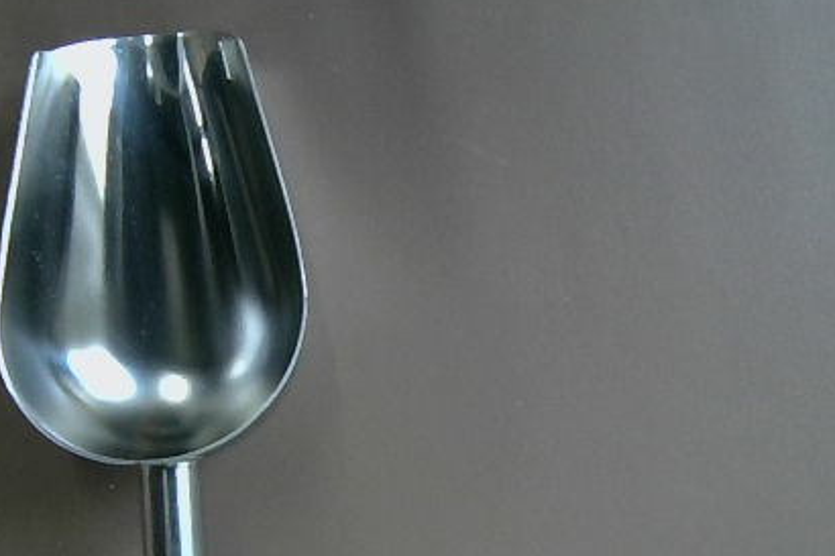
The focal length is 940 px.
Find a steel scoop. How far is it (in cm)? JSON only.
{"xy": [149, 294], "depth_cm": 29.7}
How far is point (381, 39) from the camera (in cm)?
32.2
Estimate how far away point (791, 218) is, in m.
0.325
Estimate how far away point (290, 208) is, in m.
0.310
